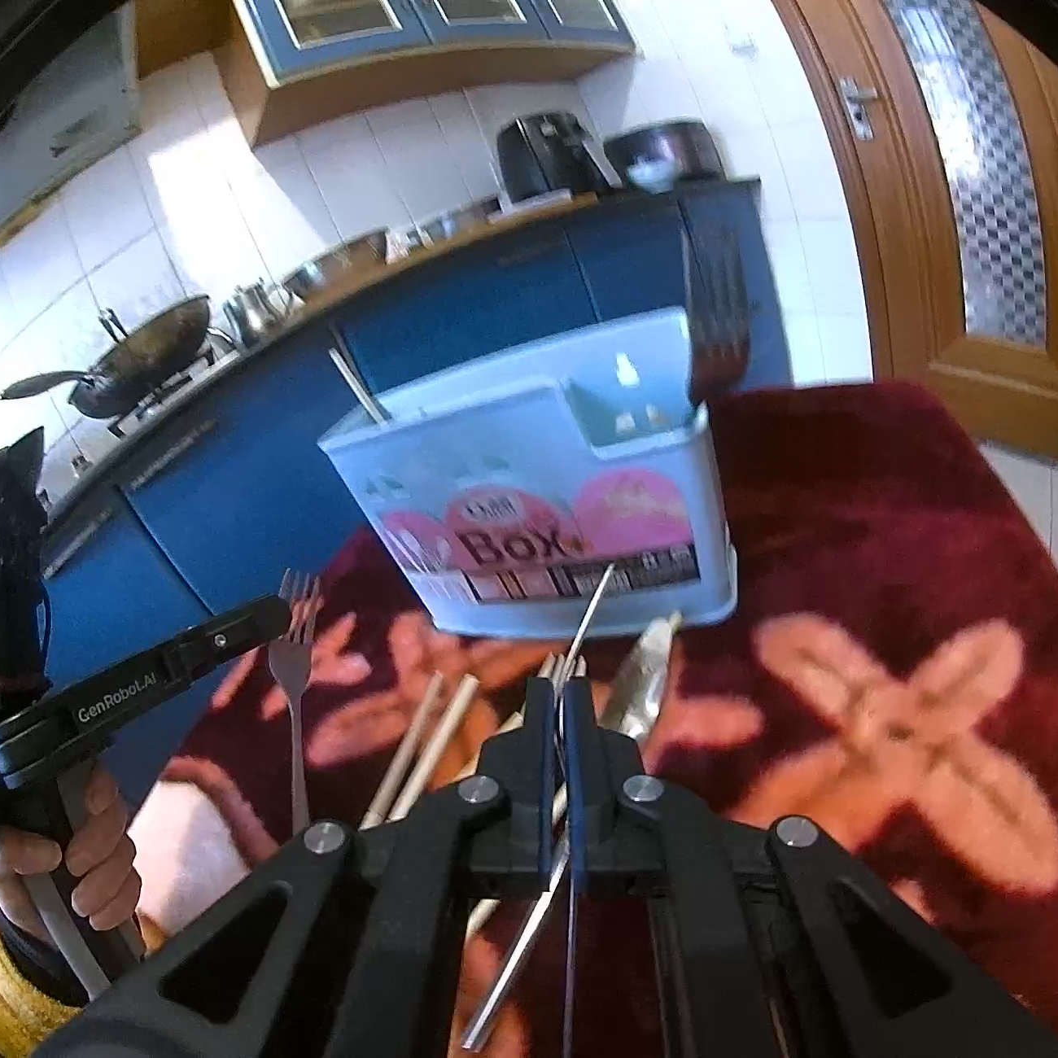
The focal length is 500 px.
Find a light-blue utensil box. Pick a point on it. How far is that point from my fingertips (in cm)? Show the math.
Where the fingertips would meet: pixel (557, 703), depth ≈ 12.9 cm
Light-blue utensil box: pixel (535, 465), depth ≈ 20.7 cm
Forward = object depth - fingertip depth = 20.7 - 12.9 = 7.8 cm
Right of the fingertips ≈ -0.8 cm
Down from the fingertips ≈ -7.9 cm
Total distance = √(forward² + right² + down²) = √(7.8² + (-0.8)² + (-7.9)²) = 11.1 cm
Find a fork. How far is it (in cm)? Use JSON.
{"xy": [287, 655], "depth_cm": 20.7}
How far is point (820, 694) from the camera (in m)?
0.19
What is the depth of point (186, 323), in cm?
59.0
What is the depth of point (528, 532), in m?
0.23
